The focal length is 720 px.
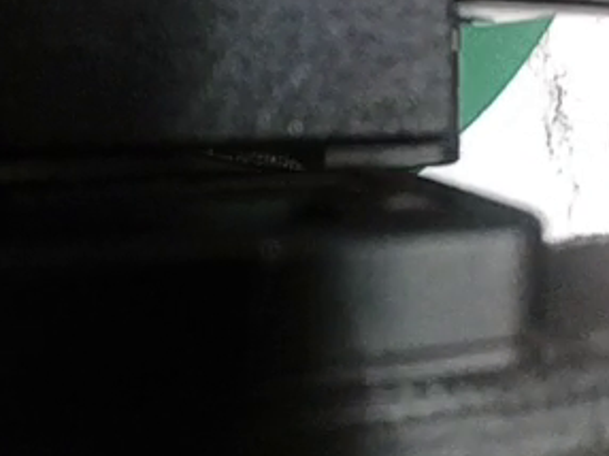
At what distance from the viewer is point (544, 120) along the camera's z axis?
0.781 ft

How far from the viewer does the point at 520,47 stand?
234 mm

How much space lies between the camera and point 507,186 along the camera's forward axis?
240 mm

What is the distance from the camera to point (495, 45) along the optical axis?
9.23 inches

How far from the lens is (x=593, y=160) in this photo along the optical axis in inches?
9.40
